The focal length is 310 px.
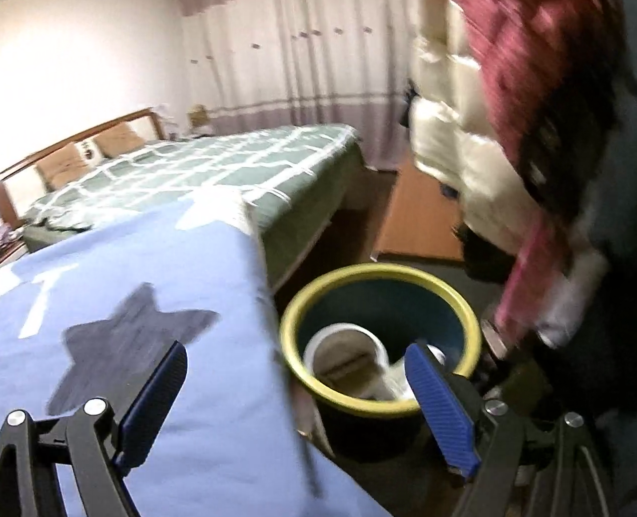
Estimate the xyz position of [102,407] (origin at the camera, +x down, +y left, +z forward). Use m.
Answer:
(0.040, 0.057, 0.061)

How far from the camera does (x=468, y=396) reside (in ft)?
0.26

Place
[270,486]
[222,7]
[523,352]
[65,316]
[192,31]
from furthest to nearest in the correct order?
[192,31] → [222,7] → [65,316] → [523,352] → [270,486]

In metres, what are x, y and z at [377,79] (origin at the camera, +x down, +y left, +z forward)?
(-1.677, -0.581, 2.501)

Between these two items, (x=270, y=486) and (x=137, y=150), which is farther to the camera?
(x=137, y=150)

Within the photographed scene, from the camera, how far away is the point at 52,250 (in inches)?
18.76

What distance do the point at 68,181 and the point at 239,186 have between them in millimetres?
1744

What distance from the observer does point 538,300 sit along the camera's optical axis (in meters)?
0.25

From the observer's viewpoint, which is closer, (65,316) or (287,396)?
(287,396)

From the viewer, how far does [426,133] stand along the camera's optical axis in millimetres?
387

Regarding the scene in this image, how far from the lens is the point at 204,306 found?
0.33 metres

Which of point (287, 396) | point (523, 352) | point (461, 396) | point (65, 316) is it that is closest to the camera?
point (461, 396)

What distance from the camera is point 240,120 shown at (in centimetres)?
314.3

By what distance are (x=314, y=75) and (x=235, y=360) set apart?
306.8 centimetres

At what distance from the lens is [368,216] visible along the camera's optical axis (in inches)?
91.17

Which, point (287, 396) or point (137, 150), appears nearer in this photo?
point (287, 396)

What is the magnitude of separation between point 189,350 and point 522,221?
36.7 centimetres

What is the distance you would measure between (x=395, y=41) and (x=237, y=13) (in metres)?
1.70

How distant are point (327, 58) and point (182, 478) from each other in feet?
10.41

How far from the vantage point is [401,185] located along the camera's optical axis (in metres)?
1.05

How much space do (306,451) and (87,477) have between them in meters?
0.19

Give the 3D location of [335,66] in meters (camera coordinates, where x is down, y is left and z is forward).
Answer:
(-1.857, -0.197, 2.556)

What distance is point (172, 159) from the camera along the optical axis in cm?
205.4
